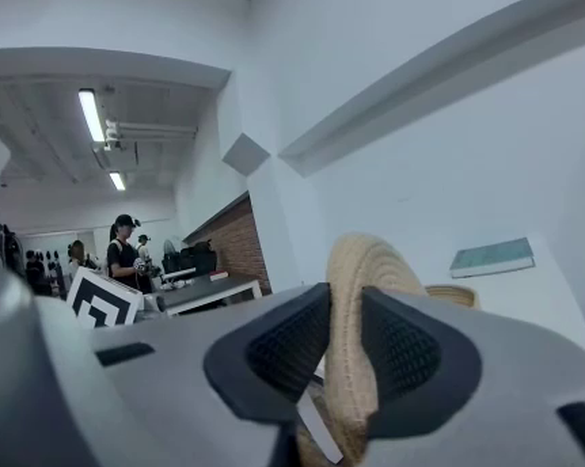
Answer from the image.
What's the distance between the surface at <387, 109> and the surface at <486, 52>?
Around 0.46 m, point to point.
What's the distance between the surface at <174, 109> and the surface at <193, 94>?
Around 0.52 m, point to point.
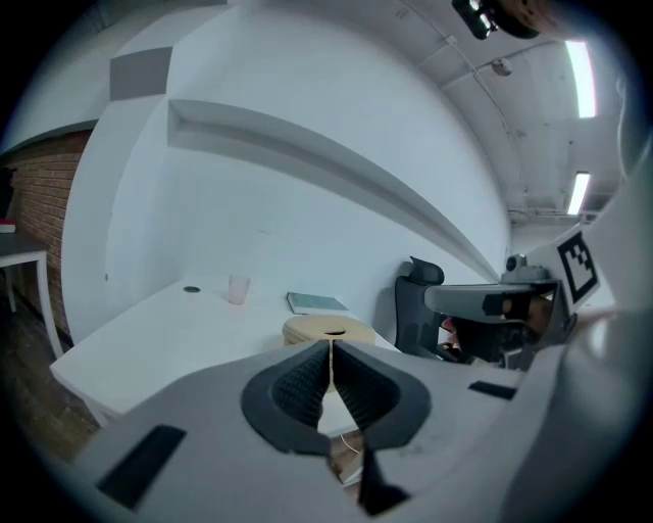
What's the distance between the surface at <255, 145> and the surface at <263, 181>?
Around 0.19 m, point to point.
What's the distance between the surface at <239, 211> and the surface at <439, 207>?
Around 1.18 m, point to point.
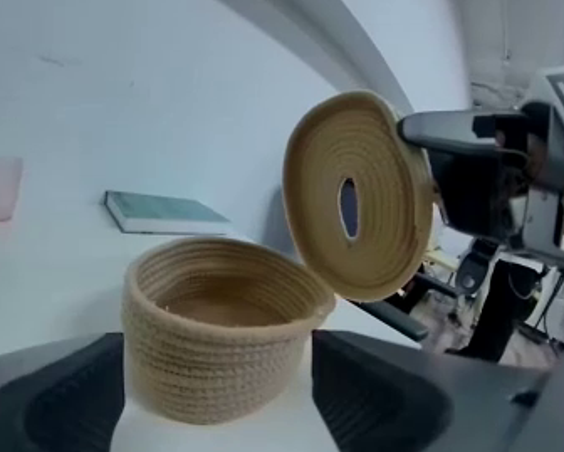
What's the distance between the surface at <57, 148> and the surface at <183, 180>?
Around 0.32 m, point to point.
What's the distance between the surface at <380, 115> and the surface at <215, 313>?
Around 0.26 m, point to point.
